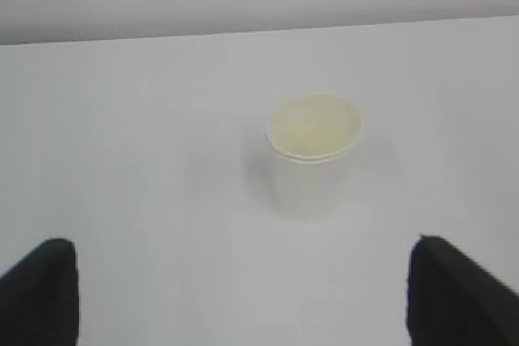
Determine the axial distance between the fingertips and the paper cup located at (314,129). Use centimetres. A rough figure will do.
36
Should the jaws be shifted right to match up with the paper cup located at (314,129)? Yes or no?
Yes.
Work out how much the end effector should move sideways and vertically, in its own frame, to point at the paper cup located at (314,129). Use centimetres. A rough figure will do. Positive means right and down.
6, 11
